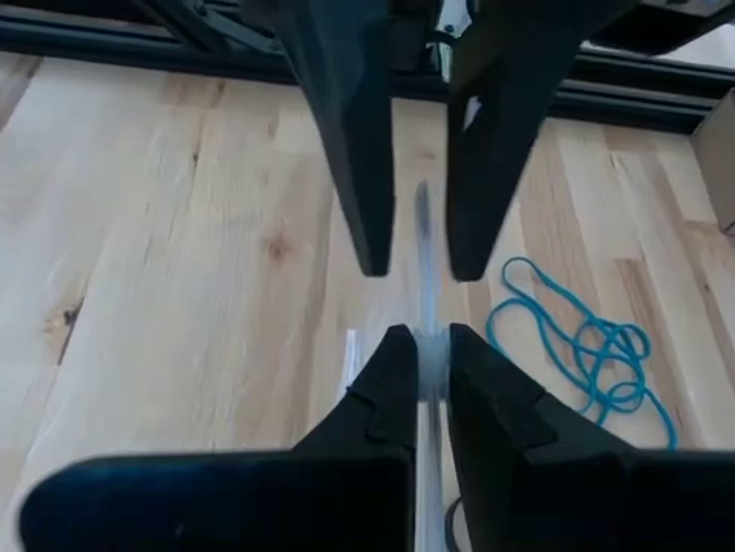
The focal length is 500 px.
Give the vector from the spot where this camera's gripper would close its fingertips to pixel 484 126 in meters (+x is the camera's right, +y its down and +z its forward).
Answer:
(0.011, -0.051, 0.001)

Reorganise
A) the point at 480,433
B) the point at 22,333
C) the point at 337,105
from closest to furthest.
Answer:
the point at 480,433, the point at 337,105, the point at 22,333

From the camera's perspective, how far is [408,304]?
11.80 inches

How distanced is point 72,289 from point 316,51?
24.1 centimetres

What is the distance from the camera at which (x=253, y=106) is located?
0.374 m

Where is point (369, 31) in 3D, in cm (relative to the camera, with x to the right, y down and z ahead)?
(0.1, -4.9, 9.9)

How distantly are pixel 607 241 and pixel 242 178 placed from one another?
25.6cm

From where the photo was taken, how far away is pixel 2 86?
0.355 m

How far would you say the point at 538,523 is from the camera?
0.056m

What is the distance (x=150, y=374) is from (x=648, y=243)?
33.4 cm

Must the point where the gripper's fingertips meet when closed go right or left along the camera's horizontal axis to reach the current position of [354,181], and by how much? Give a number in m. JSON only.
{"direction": "left", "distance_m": 0.018}

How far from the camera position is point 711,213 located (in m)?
0.371

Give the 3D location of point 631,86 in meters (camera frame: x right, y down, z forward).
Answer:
(0.229, -0.164, 0.420)

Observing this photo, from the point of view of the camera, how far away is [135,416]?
0.249m

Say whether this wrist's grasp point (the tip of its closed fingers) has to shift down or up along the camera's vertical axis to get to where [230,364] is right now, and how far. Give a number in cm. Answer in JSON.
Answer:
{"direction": "down", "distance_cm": 2.9}

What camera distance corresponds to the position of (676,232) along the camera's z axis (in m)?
0.356

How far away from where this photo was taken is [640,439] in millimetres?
271

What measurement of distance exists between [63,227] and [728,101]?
1.562 feet

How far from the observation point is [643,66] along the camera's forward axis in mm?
427

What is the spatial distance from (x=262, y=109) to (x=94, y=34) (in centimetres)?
13.5

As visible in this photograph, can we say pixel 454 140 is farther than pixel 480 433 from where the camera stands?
Yes

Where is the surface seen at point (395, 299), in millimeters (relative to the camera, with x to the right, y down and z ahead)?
(17, 14, 301)

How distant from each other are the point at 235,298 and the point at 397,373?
0.222 metres

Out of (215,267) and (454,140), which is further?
(215,267)

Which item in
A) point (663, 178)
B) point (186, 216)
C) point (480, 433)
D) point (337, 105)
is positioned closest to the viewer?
point (480, 433)

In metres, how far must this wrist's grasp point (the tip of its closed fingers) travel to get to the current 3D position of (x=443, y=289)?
0.203
